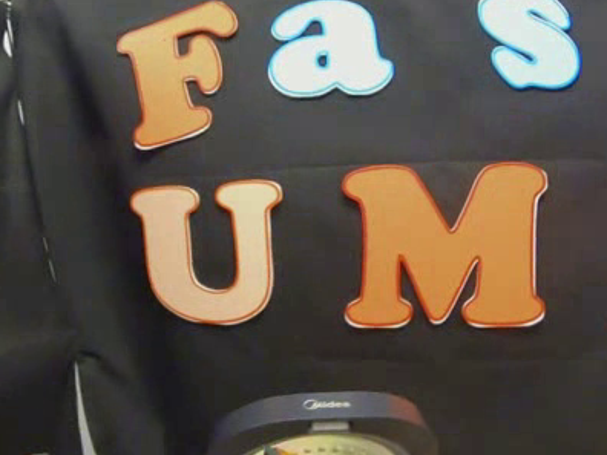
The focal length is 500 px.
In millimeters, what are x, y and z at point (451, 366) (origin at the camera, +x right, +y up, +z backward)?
(288, -276, -848)

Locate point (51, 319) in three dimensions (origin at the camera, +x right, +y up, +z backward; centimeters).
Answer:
(-57.0, -24.2, -99.5)

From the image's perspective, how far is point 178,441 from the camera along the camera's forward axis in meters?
1.12

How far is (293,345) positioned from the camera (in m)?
0.94

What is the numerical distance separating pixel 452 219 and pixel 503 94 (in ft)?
0.89

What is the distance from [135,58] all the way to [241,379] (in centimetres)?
83.1

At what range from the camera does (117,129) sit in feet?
3.35

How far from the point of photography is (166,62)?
38.56 inches

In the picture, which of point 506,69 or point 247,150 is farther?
point 247,150

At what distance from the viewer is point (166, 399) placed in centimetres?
110.0

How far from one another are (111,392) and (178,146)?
696mm

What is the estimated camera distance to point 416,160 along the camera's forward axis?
0.86 meters

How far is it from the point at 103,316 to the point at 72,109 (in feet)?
1.90

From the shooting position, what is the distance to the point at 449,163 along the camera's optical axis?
0.84 m

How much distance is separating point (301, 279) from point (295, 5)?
0.62m

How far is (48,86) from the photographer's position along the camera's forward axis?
1042 millimetres

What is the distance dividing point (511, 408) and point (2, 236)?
1.09 m

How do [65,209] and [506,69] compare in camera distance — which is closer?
[506,69]

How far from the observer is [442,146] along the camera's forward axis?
2.763 feet

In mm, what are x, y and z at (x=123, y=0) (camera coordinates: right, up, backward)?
(-379, 623, -996)

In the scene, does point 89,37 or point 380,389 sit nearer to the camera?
point 380,389
